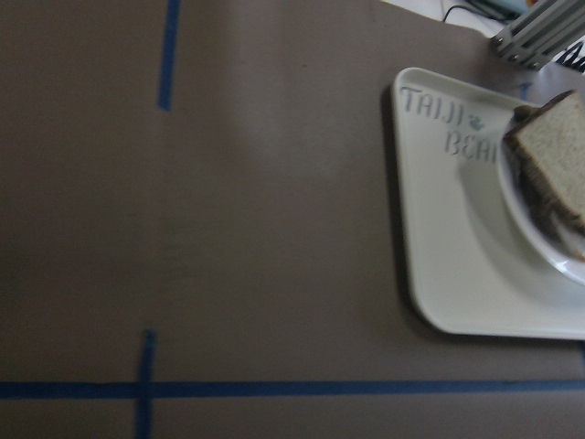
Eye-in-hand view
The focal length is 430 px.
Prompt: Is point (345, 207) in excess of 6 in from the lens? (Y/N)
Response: Y.

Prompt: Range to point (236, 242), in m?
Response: Looks like 0.316 m.

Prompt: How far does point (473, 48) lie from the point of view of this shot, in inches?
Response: Approximately 19.2 in.

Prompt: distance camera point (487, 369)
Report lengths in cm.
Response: Estimated at 36.3 cm.

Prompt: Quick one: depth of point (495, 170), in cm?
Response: Maybe 43.7 cm.

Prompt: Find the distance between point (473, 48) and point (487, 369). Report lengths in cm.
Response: Roughly 35.0 cm in a straight line.

